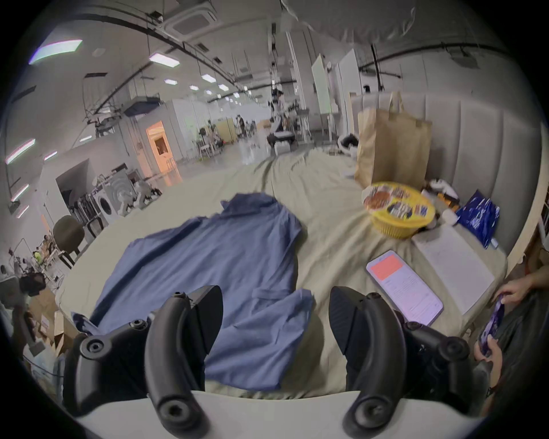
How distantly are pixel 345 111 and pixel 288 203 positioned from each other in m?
3.393

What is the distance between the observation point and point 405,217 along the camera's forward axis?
0.262m

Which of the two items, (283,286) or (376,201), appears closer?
(283,286)

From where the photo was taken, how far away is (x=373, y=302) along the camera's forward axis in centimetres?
6.7

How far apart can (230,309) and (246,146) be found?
563.5 cm

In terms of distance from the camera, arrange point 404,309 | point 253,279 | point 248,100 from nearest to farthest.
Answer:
point 404,309 < point 253,279 < point 248,100

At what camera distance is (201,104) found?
17.663ft

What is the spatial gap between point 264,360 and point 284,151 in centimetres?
353.0

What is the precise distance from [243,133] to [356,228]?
23.179 feet

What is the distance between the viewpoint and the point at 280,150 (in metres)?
3.271

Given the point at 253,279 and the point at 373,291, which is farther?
the point at 253,279

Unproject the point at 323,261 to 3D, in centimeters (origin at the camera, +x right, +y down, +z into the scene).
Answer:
(9.4, 8.0, 29.6)

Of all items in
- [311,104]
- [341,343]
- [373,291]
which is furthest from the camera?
[311,104]

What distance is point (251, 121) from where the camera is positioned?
19.583 feet

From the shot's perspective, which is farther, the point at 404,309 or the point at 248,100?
the point at 248,100

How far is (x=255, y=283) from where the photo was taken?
284 mm

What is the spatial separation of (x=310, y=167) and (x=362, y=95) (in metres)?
0.602

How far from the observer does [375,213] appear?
0.297 meters

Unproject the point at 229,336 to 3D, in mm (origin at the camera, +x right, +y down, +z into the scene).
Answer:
(-67, 174, 196)

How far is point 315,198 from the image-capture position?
1.604ft

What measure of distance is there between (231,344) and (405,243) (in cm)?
37.5

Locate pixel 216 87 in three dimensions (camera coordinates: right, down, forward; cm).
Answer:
(-249.0, -562.8, 512.3)

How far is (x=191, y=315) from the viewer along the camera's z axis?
66 mm
